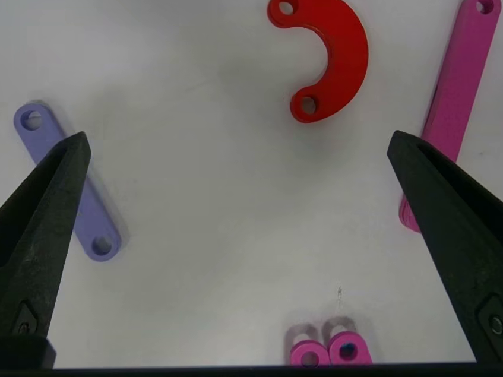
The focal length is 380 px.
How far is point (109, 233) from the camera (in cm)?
19.3
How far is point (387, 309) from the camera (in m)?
0.202
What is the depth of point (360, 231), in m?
0.201
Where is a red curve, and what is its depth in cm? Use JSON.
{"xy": [349, 53], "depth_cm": 19.6}
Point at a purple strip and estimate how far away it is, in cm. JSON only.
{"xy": [95, 215], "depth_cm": 19.2}
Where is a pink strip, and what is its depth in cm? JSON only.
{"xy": [455, 98], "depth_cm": 19.4}
